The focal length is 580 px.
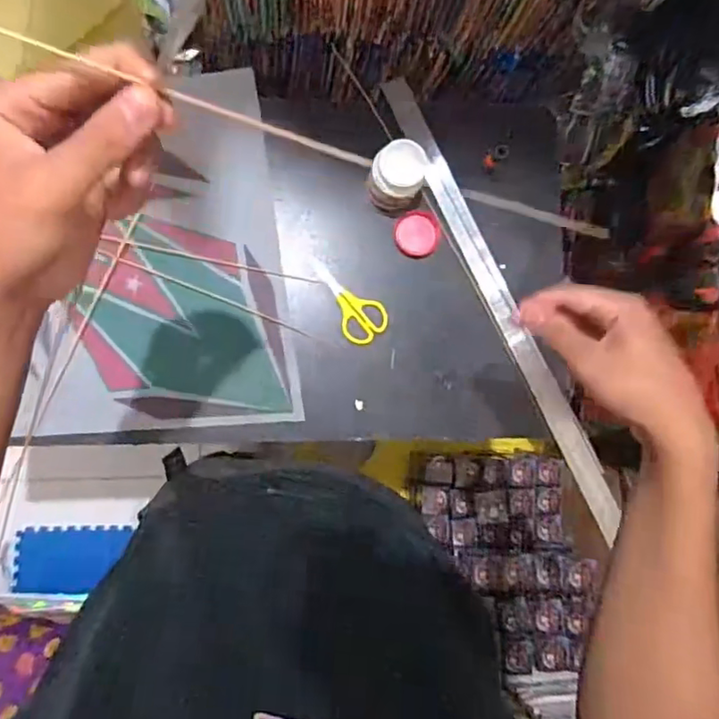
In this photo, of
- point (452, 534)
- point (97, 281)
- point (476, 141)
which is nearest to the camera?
point (97, 281)

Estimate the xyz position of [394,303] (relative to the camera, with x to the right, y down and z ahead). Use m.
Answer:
(0.038, -0.067, 0.674)

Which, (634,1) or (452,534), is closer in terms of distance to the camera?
(634,1)

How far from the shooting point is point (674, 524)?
1.260ft

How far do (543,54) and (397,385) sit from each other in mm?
462

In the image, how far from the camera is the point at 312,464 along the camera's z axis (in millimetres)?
656

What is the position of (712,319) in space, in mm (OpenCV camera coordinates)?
(415, -50, 710)

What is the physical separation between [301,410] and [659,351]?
14.80 inches

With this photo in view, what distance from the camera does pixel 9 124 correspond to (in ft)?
0.82

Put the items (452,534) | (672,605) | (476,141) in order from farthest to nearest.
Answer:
(452,534)
(476,141)
(672,605)

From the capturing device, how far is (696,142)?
726mm

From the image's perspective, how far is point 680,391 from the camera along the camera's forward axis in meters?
0.40

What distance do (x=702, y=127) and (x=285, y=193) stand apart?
0.52 m

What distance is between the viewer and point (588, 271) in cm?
95.0

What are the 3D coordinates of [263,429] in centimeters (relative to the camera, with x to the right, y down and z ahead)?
(-11.0, 7.6, 66.0)

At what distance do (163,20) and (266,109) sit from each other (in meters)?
0.17

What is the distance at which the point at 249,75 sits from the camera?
65.4cm

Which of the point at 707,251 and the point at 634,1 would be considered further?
the point at 707,251

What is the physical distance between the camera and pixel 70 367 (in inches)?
24.65

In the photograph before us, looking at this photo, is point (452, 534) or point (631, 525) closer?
point (631, 525)

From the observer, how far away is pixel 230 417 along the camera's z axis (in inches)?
25.96

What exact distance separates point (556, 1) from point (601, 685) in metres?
0.66

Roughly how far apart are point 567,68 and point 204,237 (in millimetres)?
518
